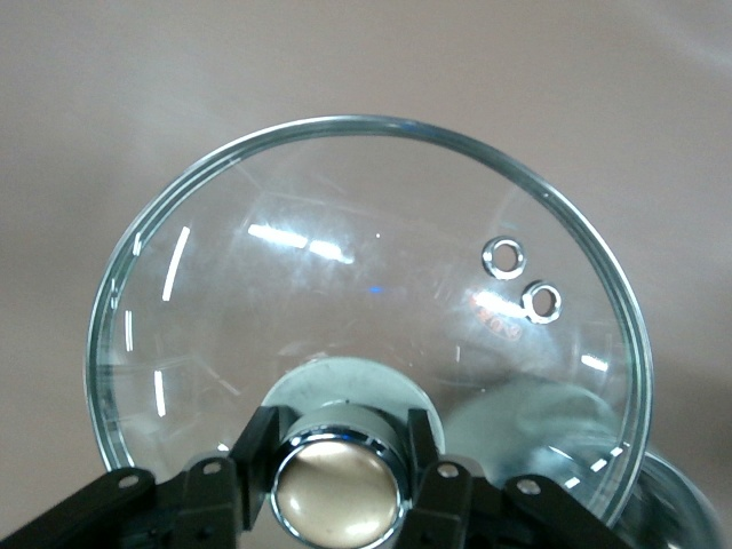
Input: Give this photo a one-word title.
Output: Lid
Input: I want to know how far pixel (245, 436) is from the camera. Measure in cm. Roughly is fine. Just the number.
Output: 14
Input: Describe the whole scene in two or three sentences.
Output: A round, clear glass lid with a metal rim and two small metal-ringed holes rests on a plain beige surface, with bright light reflections across it. Black gripper fingers reach in from the bottom on either side of its shiny round knob. Part of another clear, curved object shows at the lower right.
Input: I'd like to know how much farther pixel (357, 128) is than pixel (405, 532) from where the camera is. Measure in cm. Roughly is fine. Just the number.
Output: 9
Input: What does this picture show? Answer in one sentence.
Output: A gripper's black fingers are positioned around the knob of a clear glass lid on a beige surface.
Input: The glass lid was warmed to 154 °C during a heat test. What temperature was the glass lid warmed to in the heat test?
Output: The glass lid was warmed to 154 °C.
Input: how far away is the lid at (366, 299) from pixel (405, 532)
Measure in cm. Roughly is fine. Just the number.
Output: 11
